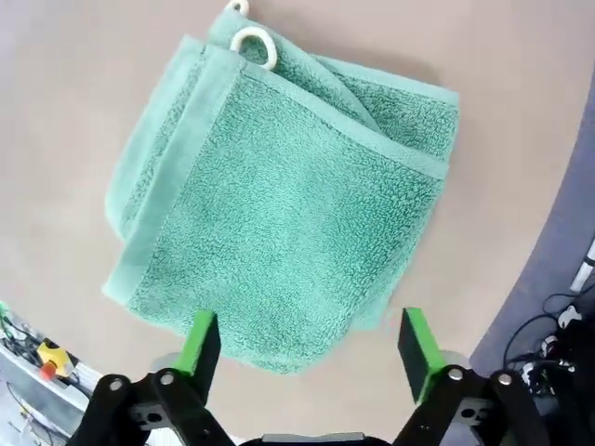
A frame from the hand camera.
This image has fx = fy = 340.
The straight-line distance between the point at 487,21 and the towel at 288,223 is 7.5 inches.
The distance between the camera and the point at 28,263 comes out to 14.1 inches.
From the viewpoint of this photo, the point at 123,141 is 10.0 inches away.
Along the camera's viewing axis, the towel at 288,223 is 8.3 inches out.
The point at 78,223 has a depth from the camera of 11.9 inches.
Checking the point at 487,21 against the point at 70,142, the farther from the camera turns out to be the point at 70,142.
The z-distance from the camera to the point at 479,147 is 7.9 inches.
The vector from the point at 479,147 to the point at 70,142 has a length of 13.8 inches.
